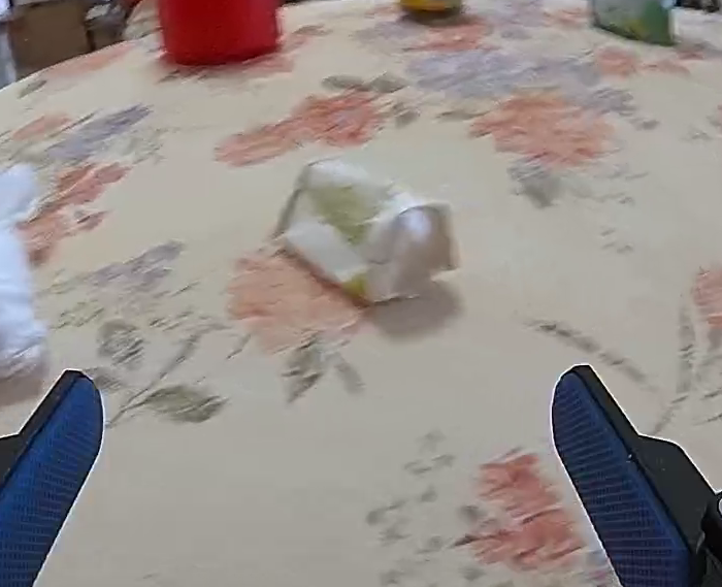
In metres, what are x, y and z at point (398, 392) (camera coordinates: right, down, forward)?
(0.015, 0.039, 0.248)

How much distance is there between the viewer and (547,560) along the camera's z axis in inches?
7.22

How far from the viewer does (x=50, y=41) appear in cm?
349.4

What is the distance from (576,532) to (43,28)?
4.242 meters

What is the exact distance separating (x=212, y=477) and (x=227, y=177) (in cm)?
24.1

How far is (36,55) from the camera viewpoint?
11.545 ft

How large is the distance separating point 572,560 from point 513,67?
50.3 cm

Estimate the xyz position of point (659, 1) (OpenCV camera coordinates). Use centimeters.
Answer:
(35.0, -32.3, 61.7)

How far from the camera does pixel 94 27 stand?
349.0 cm

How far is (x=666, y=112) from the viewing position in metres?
0.476

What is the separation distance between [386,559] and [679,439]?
0.118 meters

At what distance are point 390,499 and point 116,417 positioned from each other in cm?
11.3

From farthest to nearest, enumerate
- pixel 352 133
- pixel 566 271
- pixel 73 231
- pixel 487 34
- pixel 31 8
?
pixel 31 8, pixel 487 34, pixel 352 133, pixel 73 231, pixel 566 271

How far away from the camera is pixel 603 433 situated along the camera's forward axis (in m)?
0.101

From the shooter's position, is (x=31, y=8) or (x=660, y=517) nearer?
(x=660, y=517)

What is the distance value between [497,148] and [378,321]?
0.660 ft

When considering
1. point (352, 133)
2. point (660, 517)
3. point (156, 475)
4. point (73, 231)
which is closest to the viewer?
point (660, 517)

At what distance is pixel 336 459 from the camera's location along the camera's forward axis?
22.3 centimetres

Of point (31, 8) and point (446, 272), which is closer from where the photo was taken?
point (446, 272)

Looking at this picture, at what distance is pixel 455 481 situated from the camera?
0.212 meters

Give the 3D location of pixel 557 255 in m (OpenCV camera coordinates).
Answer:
(0.102, -0.018, 0.320)

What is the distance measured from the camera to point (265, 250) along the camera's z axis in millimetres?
336

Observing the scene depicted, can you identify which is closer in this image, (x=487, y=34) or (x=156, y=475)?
(x=156, y=475)
